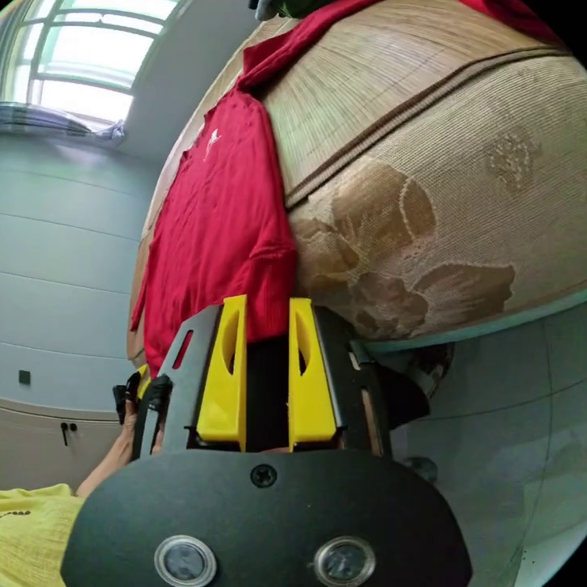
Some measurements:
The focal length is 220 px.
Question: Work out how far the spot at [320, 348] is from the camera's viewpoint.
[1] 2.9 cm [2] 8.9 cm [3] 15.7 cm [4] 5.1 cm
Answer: [2]

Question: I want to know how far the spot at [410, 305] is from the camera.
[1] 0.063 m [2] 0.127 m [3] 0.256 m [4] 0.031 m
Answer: [2]

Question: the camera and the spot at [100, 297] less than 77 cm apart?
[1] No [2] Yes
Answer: [1]

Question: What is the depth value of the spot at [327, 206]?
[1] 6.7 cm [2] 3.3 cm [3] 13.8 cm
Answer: [3]

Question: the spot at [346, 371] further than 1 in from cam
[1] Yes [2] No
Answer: [1]

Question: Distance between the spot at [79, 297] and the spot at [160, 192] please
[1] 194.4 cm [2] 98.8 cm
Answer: [2]

